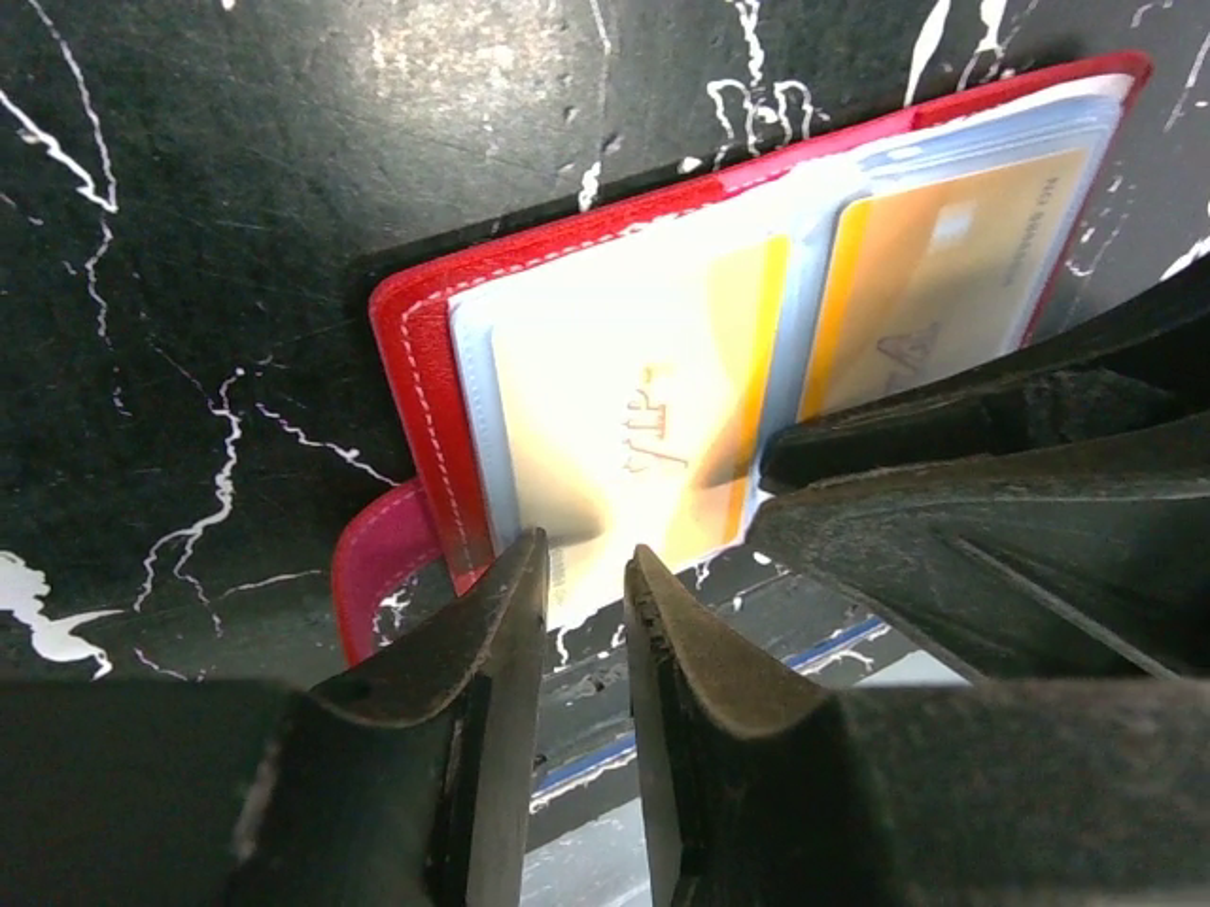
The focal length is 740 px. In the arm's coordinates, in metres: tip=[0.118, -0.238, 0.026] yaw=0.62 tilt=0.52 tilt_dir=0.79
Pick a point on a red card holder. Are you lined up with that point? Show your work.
Red card holder: at (409, 307)
Where the gripper would land: (571, 536)
Error right in the picture ≈ -0.022 m
Error up in the picture ≈ 0.061 m
Picture right, in the arm's axes = (cos(yaw), sin(yaw)) = (cos(0.62), sin(0.62)) = (0.814, 0.581)
Picture up, in the arm's axes = (-sin(yaw), cos(yaw)) = (-0.581, 0.814)
Move = error right * picture right + error up * picture up = -0.022 * (0.814, 0.581) + 0.061 * (-0.581, 0.814) = (-0.053, 0.037) m
Goal = tip + move = (0.118, -0.238) + (-0.053, 0.037) = (0.065, -0.201) m
Distance to move = sqrt((-0.053)^2 + 0.037^2) = 0.065 m
Lined up (within 0.02 m)? 0.065 >= 0.02, so no
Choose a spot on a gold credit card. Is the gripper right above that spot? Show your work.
Gold credit card: at (931, 288)
Where the gripper would land: (571, 536)
Error right in the picture ≈ 0.082 m
Error up in the picture ≈ 0.036 m
Picture right, in the arm's axes = (cos(yaw), sin(yaw)) = (cos(0.62), sin(0.62)) = (0.814, 0.581)
Picture up, in the arm's axes = (-sin(yaw), cos(yaw)) = (-0.581, 0.814)
Move = error right * picture right + error up * picture up = 0.082 * (0.814, 0.581) + 0.036 * (-0.581, 0.814) = (0.046, 0.077) m
Goal = tip + move = (0.118, -0.238) + (0.046, 0.077) = (0.164, -0.161) m
Distance to move = sqrt(0.046^2 + 0.077^2) = 0.090 m
Lined up (within 0.02 m)? 0.090 >= 0.02, so no
